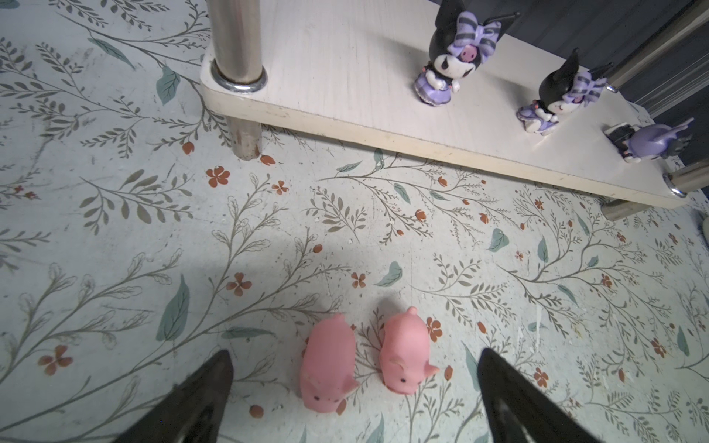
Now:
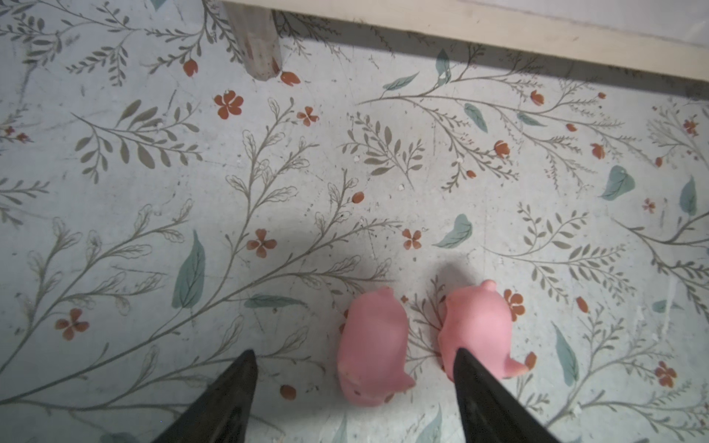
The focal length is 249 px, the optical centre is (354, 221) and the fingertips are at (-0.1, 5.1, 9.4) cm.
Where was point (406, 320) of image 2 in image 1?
[354, 343]
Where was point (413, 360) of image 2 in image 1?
[360, 377]
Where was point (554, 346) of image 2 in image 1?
[465, 360]
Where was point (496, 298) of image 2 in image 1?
[417, 319]
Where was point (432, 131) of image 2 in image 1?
[372, 201]
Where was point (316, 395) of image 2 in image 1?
[280, 413]
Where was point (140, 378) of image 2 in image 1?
[119, 408]
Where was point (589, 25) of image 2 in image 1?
[455, 148]
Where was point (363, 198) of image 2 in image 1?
[321, 248]
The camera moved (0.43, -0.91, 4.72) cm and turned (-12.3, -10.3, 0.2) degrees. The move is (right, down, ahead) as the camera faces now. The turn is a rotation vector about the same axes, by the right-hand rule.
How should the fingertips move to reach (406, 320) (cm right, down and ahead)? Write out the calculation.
In image 1: (354, 343)
Lens distortion: small, but non-square pixels can throw off triangulation
Depth by eye ≈ 11.6 cm
Right of the camera ≈ 2.4 cm
Down from the camera ≈ 4.3 cm
From the fingertips = (right, down, depth) − fingertips = (2.4, 4.3, 11.6) − (-0.1, 5.1, 9.4) = (2.5, -0.8, 2.2) cm
Between the fingers? no
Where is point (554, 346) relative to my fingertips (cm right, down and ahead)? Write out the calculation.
In image 1: (465, 360)
Lens distortion: small
Without the rotation = (465, 360) rotated by (12.3, 10.3, -0.2) degrees = (510, 306)
Disparity in x = 510 − 554 = -44 px
Pixels from centre = 510 − 354 = 156 px
Depth = (focal length × move right − pixels from centre × move ahead) ÷ disparity = (249 × 0.43 − 156 × 4.72) ÷ (-44) = (107.07 − 736.32) ÷ (-44) = -629.25 ÷ (-44) = 14.3 cm
Right of the camera ≈ 11.5 cm
Down from the camera ≈ 6.7 cm
From the fingertips = (right, down, depth) − fingertips = (11.5, 6.7, 14.3) − (-0.1, 5.1, 9.4) = (11.6, 1.6, 4.9) cm
Between the fingers? no
